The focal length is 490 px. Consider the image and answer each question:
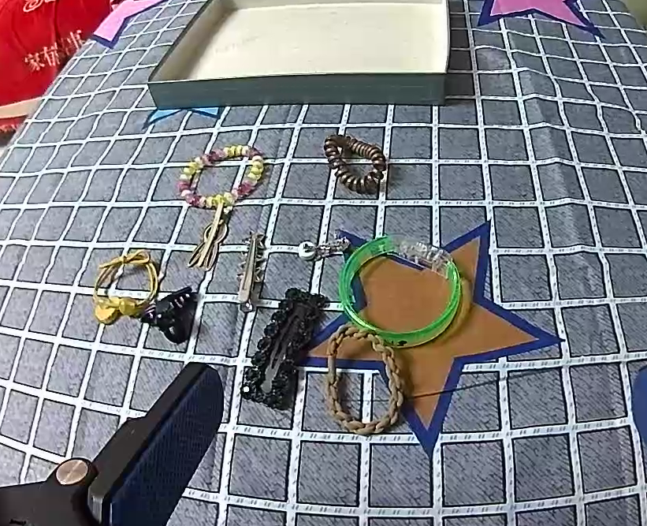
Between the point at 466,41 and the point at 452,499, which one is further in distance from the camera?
the point at 466,41

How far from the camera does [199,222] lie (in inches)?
14.44

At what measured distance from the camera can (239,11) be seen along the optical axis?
0.56m

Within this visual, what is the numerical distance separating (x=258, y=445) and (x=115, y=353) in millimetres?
123

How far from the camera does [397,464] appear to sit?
249 mm

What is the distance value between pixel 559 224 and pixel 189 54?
16.77 inches

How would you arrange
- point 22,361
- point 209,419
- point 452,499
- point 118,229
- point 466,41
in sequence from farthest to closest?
point 466,41
point 118,229
point 22,361
point 452,499
point 209,419

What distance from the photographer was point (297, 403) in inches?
10.93

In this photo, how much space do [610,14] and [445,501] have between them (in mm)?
591

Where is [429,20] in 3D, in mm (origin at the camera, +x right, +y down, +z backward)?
(112, -275, -491)

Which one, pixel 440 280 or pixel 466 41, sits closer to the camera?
pixel 440 280

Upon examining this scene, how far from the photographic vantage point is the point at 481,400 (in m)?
0.26

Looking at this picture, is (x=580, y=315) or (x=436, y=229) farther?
(x=436, y=229)

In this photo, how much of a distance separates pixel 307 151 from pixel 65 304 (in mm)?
233

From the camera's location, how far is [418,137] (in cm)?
38.5

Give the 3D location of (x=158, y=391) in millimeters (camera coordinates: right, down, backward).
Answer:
(-109, 82, -294)

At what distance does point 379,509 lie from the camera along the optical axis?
9.27 inches

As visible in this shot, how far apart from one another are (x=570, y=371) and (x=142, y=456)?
0.25 meters

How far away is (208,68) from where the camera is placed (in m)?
0.49

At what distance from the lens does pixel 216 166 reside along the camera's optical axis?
15.70 inches

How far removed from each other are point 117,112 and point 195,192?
0.585 ft

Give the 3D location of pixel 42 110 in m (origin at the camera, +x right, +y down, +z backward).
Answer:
(-0.358, -0.174, -0.507)

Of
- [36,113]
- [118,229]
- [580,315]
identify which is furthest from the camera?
[36,113]
